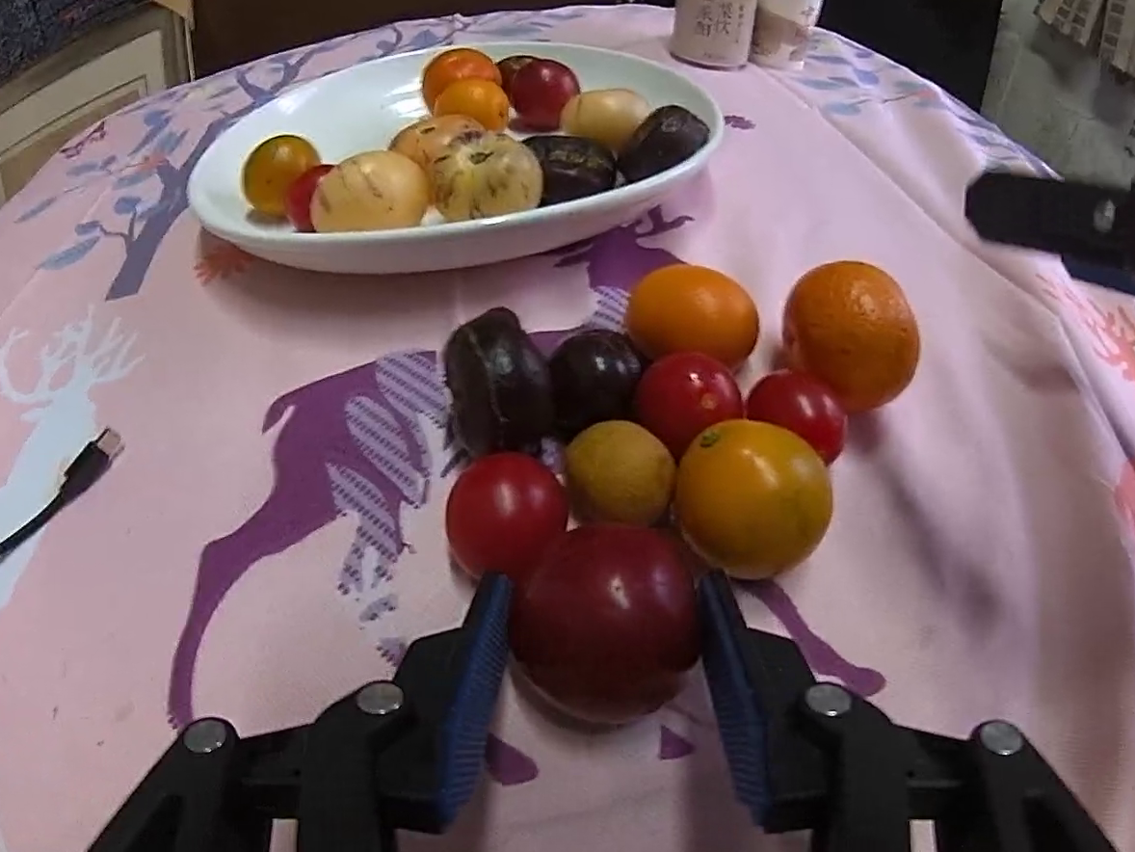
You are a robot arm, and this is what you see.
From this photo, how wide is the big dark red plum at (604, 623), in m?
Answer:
0.035 m.
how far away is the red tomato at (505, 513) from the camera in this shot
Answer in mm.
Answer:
126 mm.
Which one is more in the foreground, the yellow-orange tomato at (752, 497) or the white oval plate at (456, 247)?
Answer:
The yellow-orange tomato.
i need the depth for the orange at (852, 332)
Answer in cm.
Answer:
15.4 cm.
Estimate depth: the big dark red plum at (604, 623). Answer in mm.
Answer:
101 mm.
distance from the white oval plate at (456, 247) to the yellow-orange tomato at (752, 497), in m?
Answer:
0.119 m.
